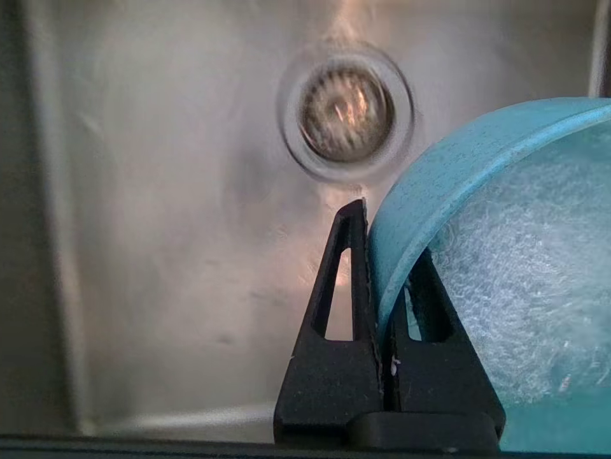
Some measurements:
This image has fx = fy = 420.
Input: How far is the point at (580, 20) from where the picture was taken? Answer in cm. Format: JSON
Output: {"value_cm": 34.4}
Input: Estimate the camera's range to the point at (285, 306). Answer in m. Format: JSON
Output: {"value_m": 0.365}
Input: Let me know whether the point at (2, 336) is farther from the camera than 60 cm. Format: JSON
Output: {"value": false}
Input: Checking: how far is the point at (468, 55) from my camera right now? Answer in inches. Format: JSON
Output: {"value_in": 13.5}
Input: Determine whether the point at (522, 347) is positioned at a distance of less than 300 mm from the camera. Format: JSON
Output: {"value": true}
